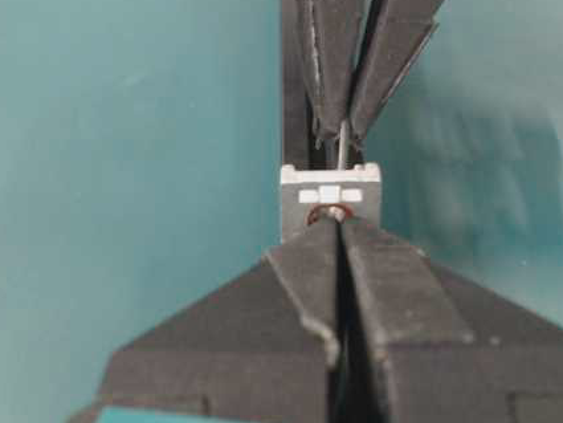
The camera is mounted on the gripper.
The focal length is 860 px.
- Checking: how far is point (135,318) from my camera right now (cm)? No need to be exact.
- 22 centimetres, roughly.
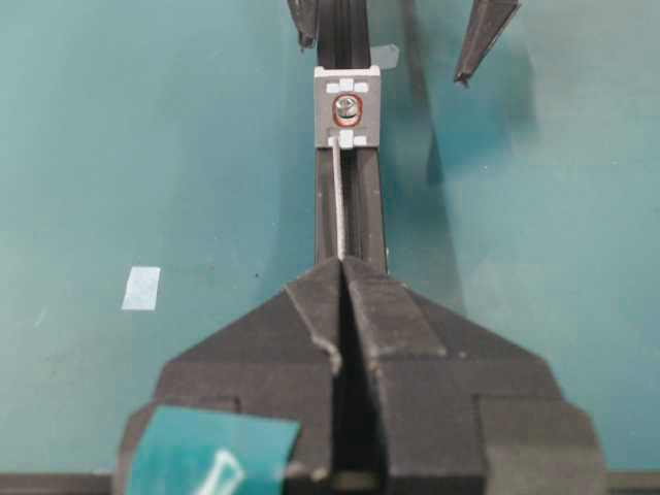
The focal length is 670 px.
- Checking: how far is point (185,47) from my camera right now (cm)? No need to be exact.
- 31 centimetres, roughly.
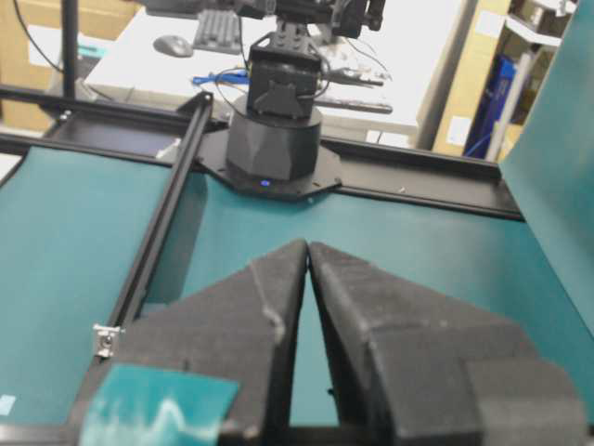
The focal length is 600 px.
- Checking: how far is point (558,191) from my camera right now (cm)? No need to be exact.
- 82 centimetres, roughly.
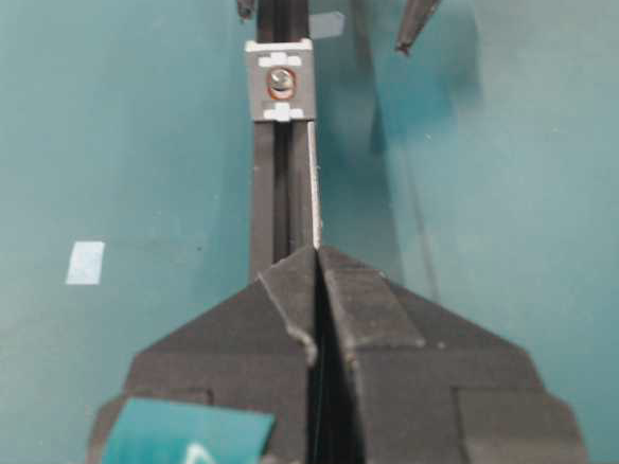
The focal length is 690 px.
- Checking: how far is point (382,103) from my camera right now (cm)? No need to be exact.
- 28 centimetres, roughly.
